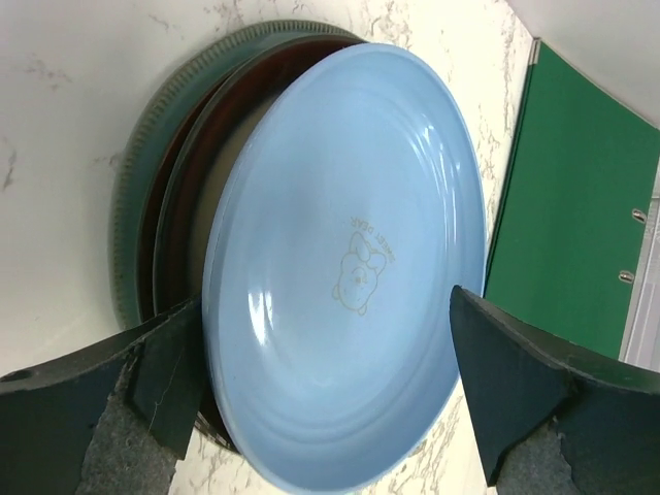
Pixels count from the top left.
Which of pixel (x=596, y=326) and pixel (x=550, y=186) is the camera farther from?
pixel (x=596, y=326)
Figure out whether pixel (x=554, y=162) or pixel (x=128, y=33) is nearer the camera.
pixel (x=128, y=33)
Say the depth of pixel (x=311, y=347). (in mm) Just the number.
187
